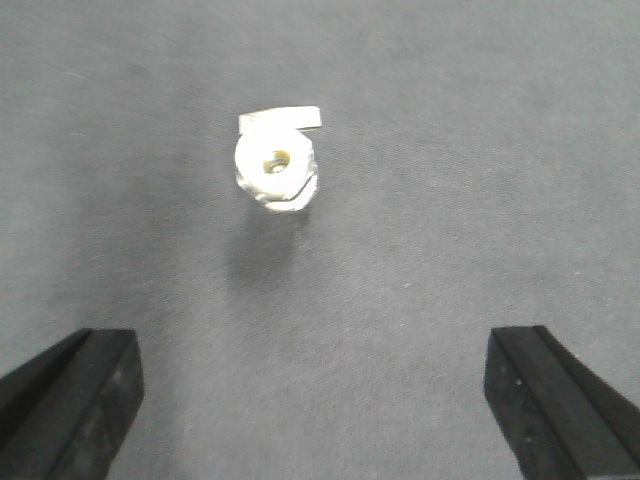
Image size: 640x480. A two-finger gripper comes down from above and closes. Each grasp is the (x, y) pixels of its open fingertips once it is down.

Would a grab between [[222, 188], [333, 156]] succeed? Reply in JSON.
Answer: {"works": true}

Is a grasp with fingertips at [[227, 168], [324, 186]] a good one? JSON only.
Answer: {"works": true}

